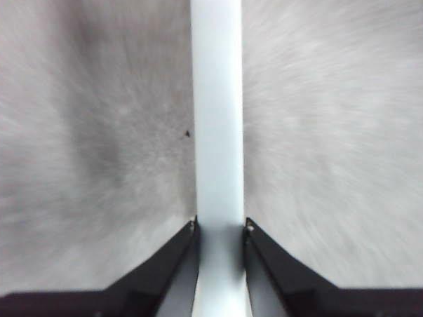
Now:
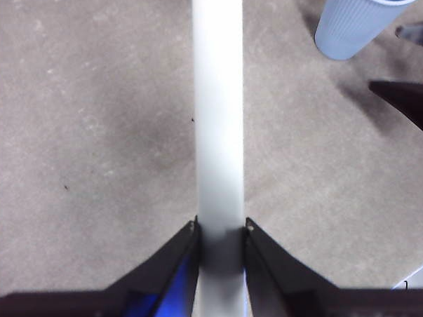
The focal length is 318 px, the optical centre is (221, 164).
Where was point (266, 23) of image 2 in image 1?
out of view
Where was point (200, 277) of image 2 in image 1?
moved
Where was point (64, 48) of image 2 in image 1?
out of view
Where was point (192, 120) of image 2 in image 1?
[189, 133]
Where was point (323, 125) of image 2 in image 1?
[413, 179]
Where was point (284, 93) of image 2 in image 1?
[361, 108]
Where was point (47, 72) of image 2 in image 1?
out of view
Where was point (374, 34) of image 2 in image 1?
out of view
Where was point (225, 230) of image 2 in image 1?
moved
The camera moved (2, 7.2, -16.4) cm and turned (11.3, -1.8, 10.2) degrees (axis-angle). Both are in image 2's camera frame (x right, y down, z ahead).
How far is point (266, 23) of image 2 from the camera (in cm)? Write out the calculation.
Same point in image 1: out of view, so can't triangulate
Estimated depth: about 40.3 cm
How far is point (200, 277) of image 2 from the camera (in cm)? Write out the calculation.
Same point in image 1: it moved, so can't triangulate
Estimated depth: about 12.2 cm
